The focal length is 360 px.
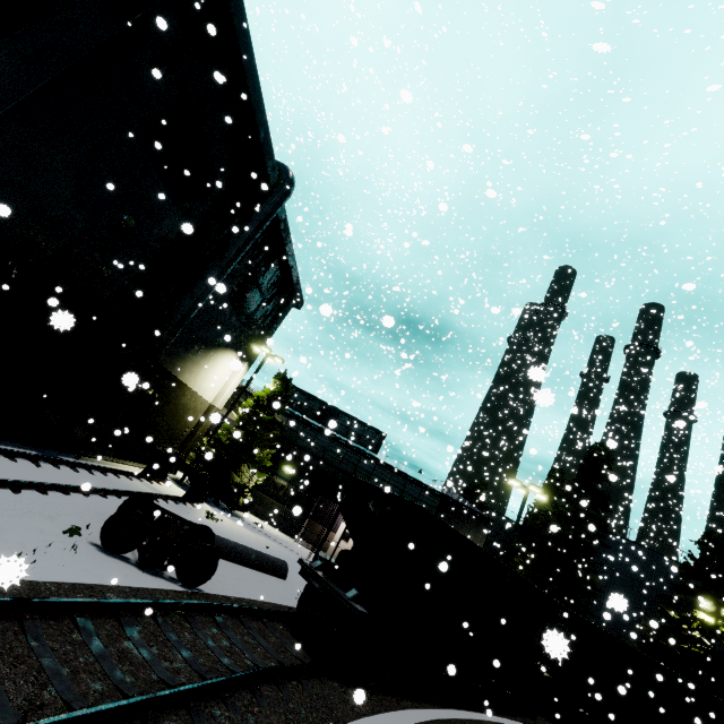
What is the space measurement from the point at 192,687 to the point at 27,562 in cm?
400

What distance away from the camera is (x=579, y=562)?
3284 cm

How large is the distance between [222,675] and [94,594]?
8.96ft

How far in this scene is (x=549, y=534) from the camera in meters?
27.8

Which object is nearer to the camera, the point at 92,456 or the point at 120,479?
the point at 120,479

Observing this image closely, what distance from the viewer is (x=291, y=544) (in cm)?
2308

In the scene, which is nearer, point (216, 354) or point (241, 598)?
point (241, 598)

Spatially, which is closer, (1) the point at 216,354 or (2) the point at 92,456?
(2) the point at 92,456

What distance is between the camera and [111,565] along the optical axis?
26.6 feet

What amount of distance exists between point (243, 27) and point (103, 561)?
1690 cm

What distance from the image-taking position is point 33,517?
8242mm

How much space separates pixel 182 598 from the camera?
8.19 metres

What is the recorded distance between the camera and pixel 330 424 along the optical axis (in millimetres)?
5254

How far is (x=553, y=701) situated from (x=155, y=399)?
23.7 metres

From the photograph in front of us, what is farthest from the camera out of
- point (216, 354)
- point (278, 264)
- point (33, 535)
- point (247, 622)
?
point (278, 264)

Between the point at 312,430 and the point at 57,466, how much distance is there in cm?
1770

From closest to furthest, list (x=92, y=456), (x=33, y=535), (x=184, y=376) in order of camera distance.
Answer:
(x=33, y=535) → (x=92, y=456) → (x=184, y=376)

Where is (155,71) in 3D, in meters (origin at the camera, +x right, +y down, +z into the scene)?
(-3.98, -5.60, 6.98)

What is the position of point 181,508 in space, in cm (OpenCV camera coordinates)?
(-809, 657, 1623)

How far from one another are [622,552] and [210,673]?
1589 inches

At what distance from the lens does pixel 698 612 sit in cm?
2623

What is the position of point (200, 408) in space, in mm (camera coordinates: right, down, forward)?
(-10882, 3169, 24438)

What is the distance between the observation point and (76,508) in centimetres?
991
